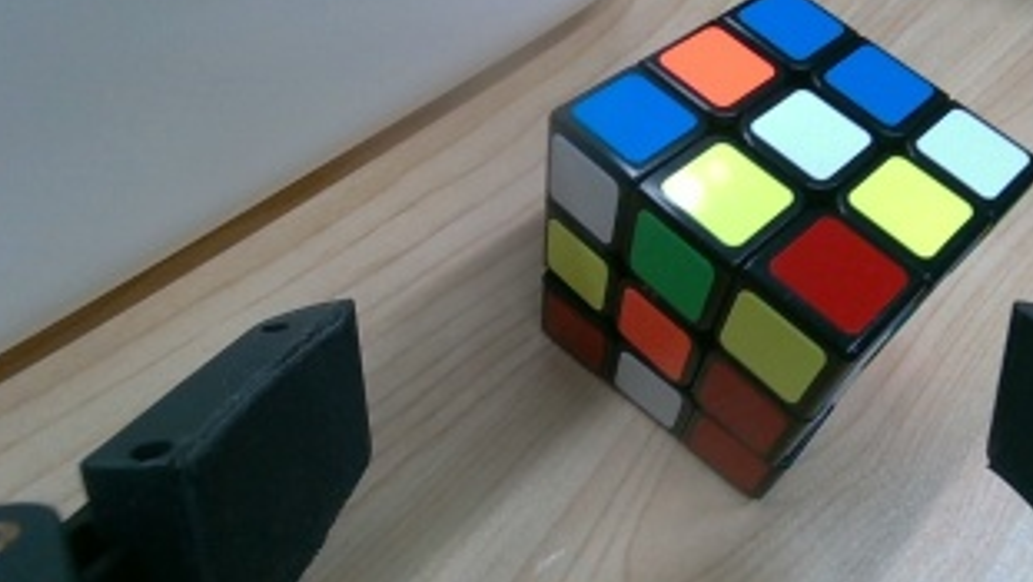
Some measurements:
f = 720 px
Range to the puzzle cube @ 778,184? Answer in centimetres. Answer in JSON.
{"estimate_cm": 10.2}
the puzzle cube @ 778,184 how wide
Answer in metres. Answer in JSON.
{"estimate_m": 0.055}
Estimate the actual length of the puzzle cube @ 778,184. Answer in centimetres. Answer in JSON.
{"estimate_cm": 7.7}
